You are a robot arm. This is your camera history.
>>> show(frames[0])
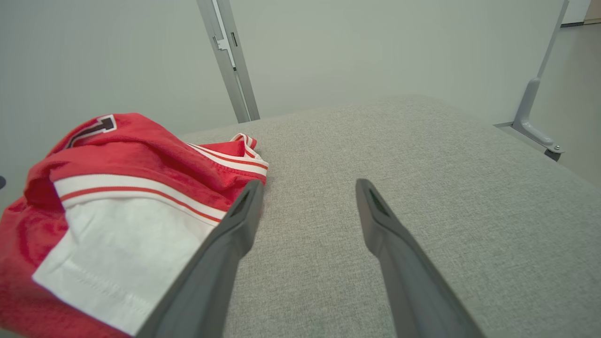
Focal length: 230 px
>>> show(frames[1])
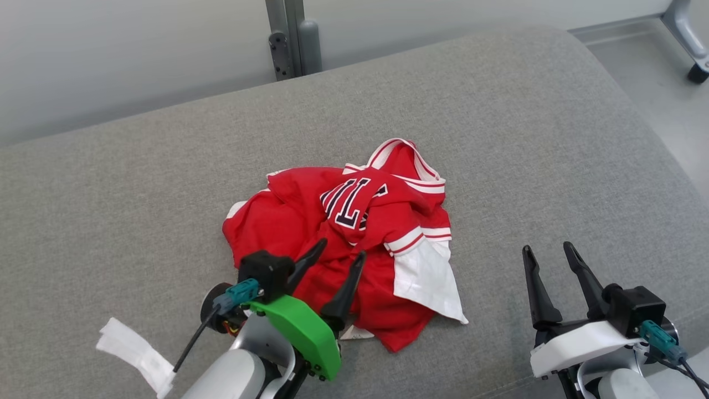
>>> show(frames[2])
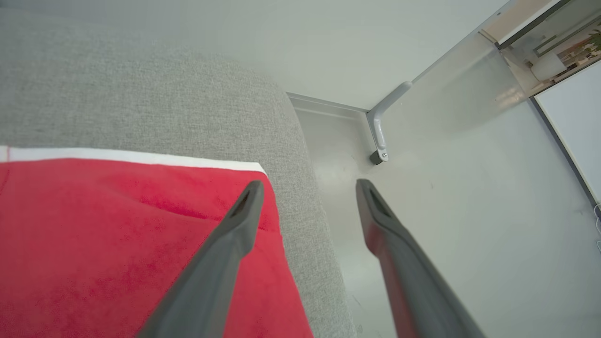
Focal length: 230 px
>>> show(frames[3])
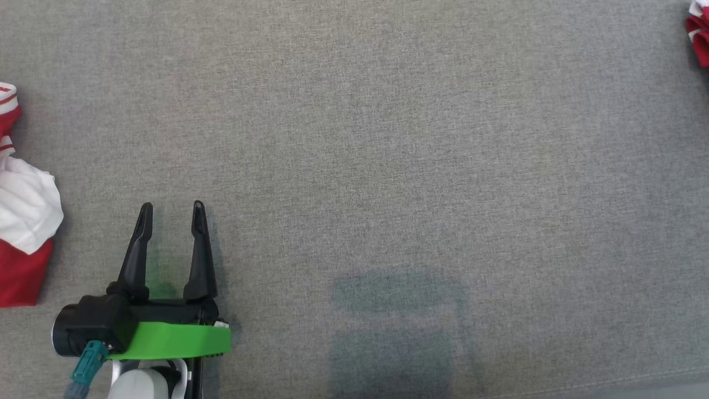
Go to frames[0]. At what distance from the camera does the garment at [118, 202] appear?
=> 14.5 cm.
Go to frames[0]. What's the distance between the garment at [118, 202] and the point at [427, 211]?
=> 24.7 cm.
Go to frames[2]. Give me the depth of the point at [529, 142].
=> 192.8 cm.
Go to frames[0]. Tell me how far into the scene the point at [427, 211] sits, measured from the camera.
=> 21.6 cm.
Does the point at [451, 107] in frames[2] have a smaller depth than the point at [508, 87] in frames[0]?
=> No.
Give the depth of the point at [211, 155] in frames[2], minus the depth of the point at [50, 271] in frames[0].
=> 7.5 cm.
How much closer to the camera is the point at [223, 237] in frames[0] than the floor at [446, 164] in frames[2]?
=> 108.1 cm.
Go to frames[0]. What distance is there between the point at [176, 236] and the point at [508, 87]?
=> 107.6 cm.
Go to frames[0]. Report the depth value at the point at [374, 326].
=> 15.3 cm.
